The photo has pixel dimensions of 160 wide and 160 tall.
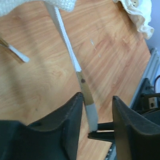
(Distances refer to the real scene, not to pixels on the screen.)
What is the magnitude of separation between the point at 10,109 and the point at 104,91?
0.585 ft

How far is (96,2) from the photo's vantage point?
1.103ft

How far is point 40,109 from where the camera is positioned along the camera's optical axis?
0.202 meters

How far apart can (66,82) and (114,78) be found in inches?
5.43

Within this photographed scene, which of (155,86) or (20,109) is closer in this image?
(20,109)

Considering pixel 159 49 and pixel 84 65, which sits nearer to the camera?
pixel 84 65

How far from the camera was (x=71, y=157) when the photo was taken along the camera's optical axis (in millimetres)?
94

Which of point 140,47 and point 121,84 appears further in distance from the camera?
point 140,47

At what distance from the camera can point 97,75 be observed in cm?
29.7

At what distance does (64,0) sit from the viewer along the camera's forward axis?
10.2cm

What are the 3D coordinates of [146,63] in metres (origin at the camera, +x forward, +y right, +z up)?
(0.502, 0.226, 0.057)

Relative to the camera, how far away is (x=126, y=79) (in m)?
0.382

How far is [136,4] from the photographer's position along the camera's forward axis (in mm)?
404

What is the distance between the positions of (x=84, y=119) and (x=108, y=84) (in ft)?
0.328

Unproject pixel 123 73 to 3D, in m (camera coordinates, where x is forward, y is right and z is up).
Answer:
(0.375, 0.110, 0.015)

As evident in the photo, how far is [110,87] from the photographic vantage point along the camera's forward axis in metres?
0.323

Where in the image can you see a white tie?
[68,45]
